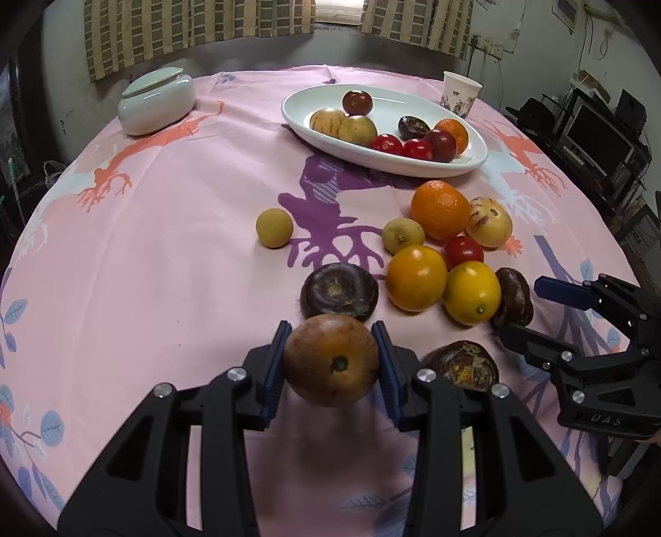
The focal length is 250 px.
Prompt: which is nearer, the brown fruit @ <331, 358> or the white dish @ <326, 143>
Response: brown fruit

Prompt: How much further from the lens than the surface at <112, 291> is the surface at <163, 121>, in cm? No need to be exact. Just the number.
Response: 14

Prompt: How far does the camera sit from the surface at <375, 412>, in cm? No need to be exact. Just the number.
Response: 11

